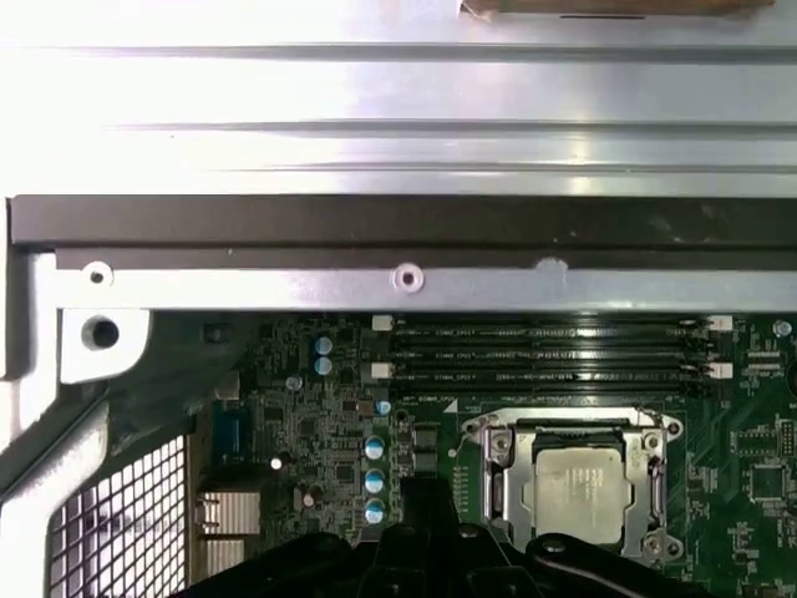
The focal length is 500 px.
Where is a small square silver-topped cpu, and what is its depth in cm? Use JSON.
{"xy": [582, 488], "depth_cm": 21.9}
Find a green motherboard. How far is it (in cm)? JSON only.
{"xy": [353, 404], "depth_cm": 22.7}
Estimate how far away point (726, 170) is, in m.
0.262
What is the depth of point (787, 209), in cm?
7.8
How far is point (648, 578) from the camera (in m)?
0.095
